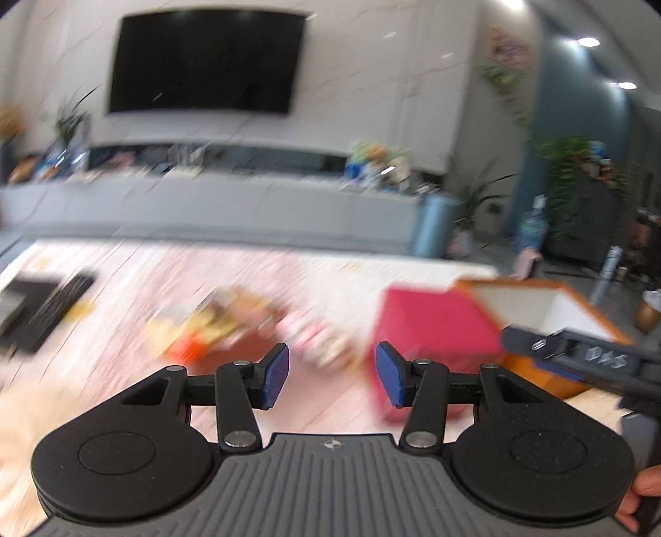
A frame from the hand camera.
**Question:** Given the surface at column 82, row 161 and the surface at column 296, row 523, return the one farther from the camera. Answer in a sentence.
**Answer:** For the surface at column 82, row 161 versus the surface at column 296, row 523, the deeper object is the surface at column 82, row 161.

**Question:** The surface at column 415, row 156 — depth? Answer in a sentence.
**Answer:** The camera depth at the surface at column 415, row 156 is 1.96 m.

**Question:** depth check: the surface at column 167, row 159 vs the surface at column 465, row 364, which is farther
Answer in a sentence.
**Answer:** When the surface at column 167, row 159 and the surface at column 465, row 364 are compared by camera distance, the farther is the surface at column 167, row 159.

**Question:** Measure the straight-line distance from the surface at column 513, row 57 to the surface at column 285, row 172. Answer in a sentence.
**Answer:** In the real scene, the surface at column 513, row 57 and the surface at column 285, row 172 are separated by 2.02 m, point to point.

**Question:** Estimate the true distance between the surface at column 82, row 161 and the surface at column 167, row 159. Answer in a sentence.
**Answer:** distance from the surface at column 82, row 161 to the surface at column 167, row 159 is roughly 0.67 m

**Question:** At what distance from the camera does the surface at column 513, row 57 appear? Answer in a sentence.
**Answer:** The camera's distance to the surface at column 513, row 57 comes out to 1.62 m.

